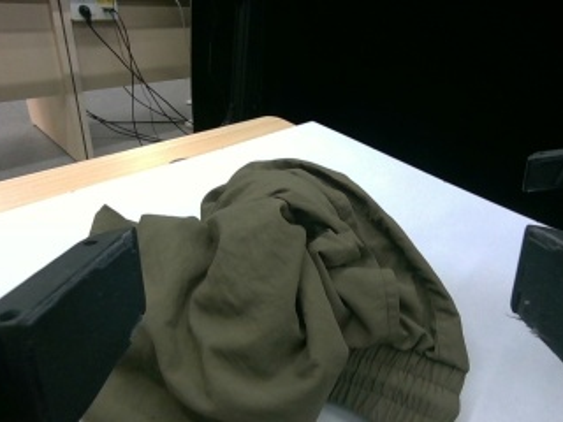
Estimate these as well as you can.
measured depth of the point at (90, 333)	6.9 centimetres
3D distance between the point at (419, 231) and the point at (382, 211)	19.7 centimetres
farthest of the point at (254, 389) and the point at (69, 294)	the point at (254, 389)
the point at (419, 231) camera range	43.3 centimetres
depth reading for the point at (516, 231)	45.1 centimetres
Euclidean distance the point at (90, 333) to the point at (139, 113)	230.6 centimetres
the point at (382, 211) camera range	26.0 centimetres
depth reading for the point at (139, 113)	217.1 centimetres
